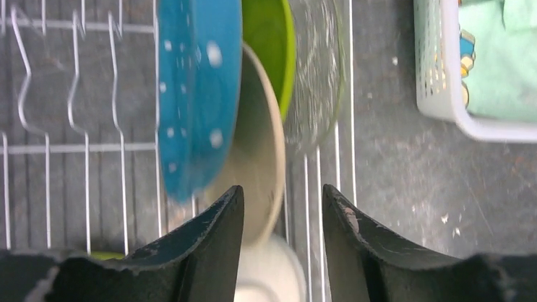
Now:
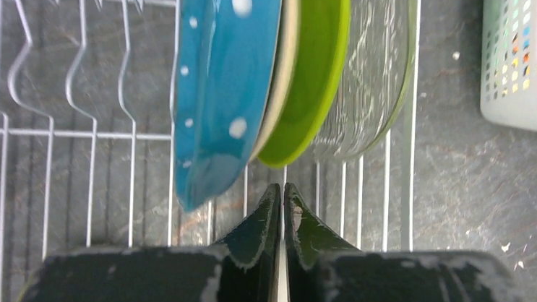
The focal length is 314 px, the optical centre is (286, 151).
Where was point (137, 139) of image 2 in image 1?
[125, 150]
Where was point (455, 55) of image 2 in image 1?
[394, 60]
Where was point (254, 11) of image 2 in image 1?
[222, 58]
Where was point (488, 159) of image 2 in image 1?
[427, 146]
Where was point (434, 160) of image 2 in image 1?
[382, 151]
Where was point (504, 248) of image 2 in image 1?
[444, 220]
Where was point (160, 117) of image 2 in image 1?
[143, 128]
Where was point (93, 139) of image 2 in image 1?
[86, 152]
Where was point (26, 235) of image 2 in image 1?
[28, 242]
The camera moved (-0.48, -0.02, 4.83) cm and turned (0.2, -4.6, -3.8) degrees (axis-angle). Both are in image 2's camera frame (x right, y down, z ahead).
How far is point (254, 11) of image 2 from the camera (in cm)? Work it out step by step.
Match in image 1: (222, 58)
Lens distortion: small
Corrected for the turn = (222, 58) rotated by (-0.2, 4.6, 3.8) degrees = (254, 57)
Disparity in y = 57 - 11 = 46 px
Pixels from centre = 57 - 151 = -94 px
Depth = (focal length * move down - pixels from centre * move ahead) / disparity = (314 * (-0.02) - (-94) * 4.83) / 46 = (-6.28 - (-454.02)) / 46 = 447.74 / 46 = 9.7 cm
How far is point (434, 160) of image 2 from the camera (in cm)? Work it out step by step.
Match in image 1: (382, 151)
Lens distortion: small
Corrected for the turn = (382, 151) rotated by (-0.2, 4.6, 3.8) degrees = (410, 160)
Disparity in x = 410 - 434 = -24 px
Pixels from centre = 410 - 286 = 124 px
Depth = (focal length * move right - pixels from centre * move ahead) / disparity = (314 * (-0.48) - 124 * 4.83) / (-24) = (-150.72 - 598.92) / (-24) = -749.64 / (-24) = 31.2 cm
